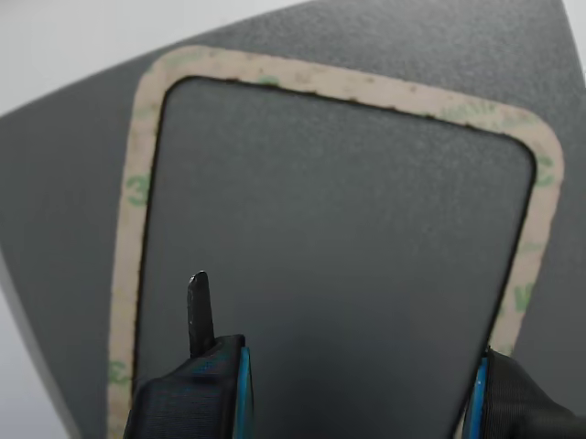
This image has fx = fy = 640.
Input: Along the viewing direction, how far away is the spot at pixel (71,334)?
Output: Around 24.9 centimetres.
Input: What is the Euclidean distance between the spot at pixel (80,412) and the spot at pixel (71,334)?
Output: Around 4.1 centimetres.
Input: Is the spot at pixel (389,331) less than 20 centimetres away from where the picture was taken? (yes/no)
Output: No.
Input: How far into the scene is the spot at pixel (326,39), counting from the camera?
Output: Around 21.1 centimetres.
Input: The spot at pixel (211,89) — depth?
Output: Around 21.8 centimetres.
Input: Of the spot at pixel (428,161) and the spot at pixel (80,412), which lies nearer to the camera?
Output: The spot at pixel (428,161).
